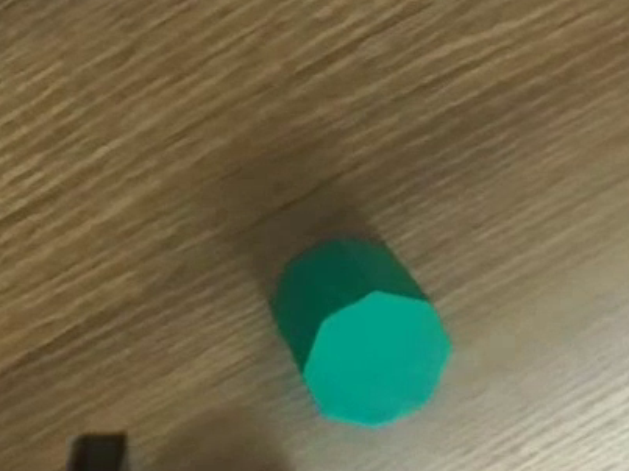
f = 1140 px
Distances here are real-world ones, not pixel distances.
Q1. I'm wondering how far the point at 153,161 is from the point at 609,105. Tell me briefly.
A1. About 126mm, straight-line.

Q2. Can you tell how far the point at 153,161 is from the camera? Answer in a sentence.
A2. The depth is 302mm.

Q3. dist the point at 456,386 to the point at 164,106? Tell me briefly.
A3. About 125mm, straight-line.

Q4. Which object lies further away from the lens, the point at 609,276 or the point at 164,106? Answer in a sentence.
A4. That would be the point at 609,276.

Q5. How far does the point at 395,240 lie from the point of view of this shot? Tell me briefly.
A5. Depth: 326mm.

Q6. Which one's further back, the point at 456,386 or the point at 348,284? Answer in a sentence.
A6. The more distant is the point at 456,386.

Q7. Camera-to-point at 609,105 range? Tell me briefly.
A7. Looks like 325mm.

